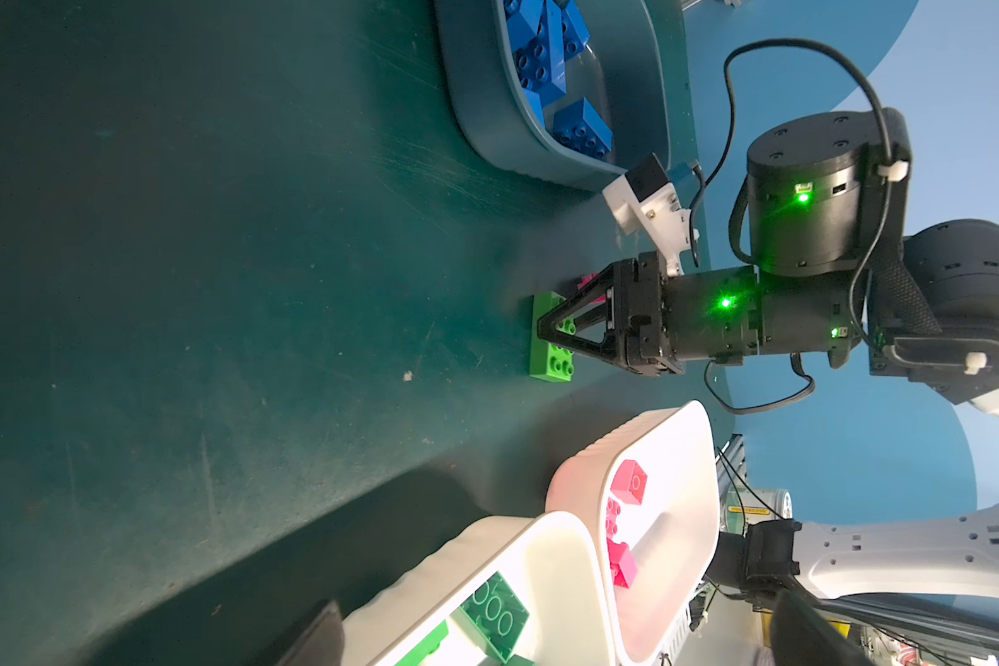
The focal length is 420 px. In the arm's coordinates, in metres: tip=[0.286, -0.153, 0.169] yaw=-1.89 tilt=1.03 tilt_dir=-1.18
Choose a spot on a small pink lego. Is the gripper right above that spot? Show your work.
Small pink lego: pixel (625, 558)
Going straight down, the gripper lands at: (278, 507)
Offset right in the picture ≈ 0.275 m
Offset up in the picture ≈ -0.082 m
Picture right, in the arm's axes = (cos(yaw), sin(yaw)) = (cos(-1.89), sin(-1.89)) = (-0.314, -0.949)
Picture up, in the arm's axes = (-sin(yaw), cos(yaw)) = (0.949, -0.314)
Move = offset right * picture right + offset up * picture up = 0.275 * (-0.314, -0.949) + (-0.082) * (0.949, -0.314) = (-0.164, -0.235) m
Goal = tip + move = (0.286, -0.153) + (-0.164, -0.235) = (0.122, -0.388) m
Length of the move = sqrt((-0.164)^2 + (-0.235)^2) = 0.287 m
Lined up (within 0.02 m)? 0.287 >= 0.02, so no
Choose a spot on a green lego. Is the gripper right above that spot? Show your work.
Green lego: pixel (549, 358)
Going straight down, the gripper lands at: (278, 507)
Offset right in the picture ≈ 0.177 m
Offset up in the picture ≈ 0.079 m
Picture right, in the arm's axes = (cos(yaw), sin(yaw)) = (cos(-1.89), sin(-1.89)) = (-0.314, -0.949)
Picture up, in the arm's axes = (-sin(yaw), cos(yaw)) = (0.949, -0.314)
Move = offset right * picture right + offset up * picture up = 0.177 * (-0.314, -0.949) + 0.079 * (0.949, -0.314) = (0.019, -0.193) m
Goal = tip + move = (0.286, -0.153) + (0.019, -0.193) = (0.305, -0.346) m
Length of the move = sqrt(0.019^2 + (-0.193)^2) = 0.194 m
Lined up (within 0.02 m)? 0.194 >= 0.02, so no
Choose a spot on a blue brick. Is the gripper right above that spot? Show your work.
Blue brick: pixel (571, 17)
Going straight down, the gripper lands at: (278, 507)
Offset right in the picture ≈ 0.170 m
Offset up in the picture ≈ 0.335 m
Picture right, in the arm's axes = (cos(yaw), sin(yaw)) = (cos(-1.89), sin(-1.89)) = (-0.314, -0.949)
Picture up, in the arm's axes = (-sin(yaw), cos(yaw)) = (0.949, -0.314)
Move = offset right * picture right + offset up * picture up = 0.170 * (-0.314, -0.949) + 0.335 * (0.949, -0.314) = (0.265, -0.267) m
Goal = tip + move = (0.286, -0.153) + (0.265, -0.267) = (0.551, -0.420) m
Length of the move = sqrt(0.265^2 + (-0.267)^2) = 0.376 m
Lined up (within 0.02 m)? 0.376 >= 0.02, so no
